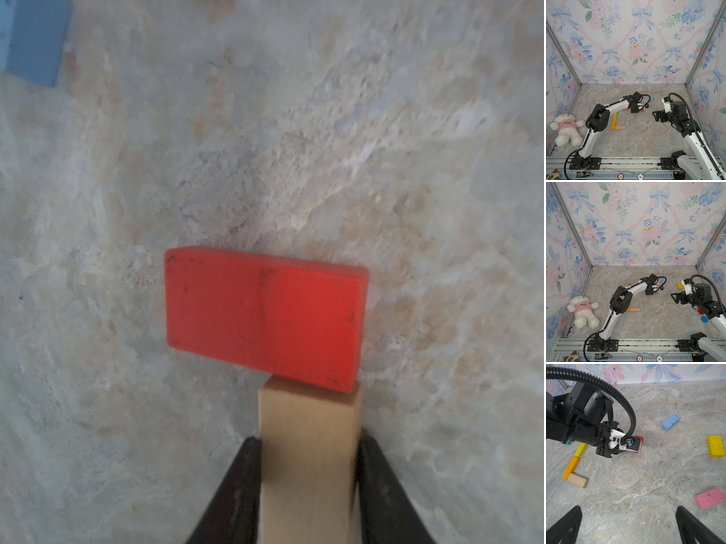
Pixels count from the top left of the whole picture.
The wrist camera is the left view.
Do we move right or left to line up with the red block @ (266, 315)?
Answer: Should be left.
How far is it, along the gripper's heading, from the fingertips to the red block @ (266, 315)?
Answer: About 8mm along the axis.
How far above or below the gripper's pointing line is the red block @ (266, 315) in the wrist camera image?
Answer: You need 41mm up.
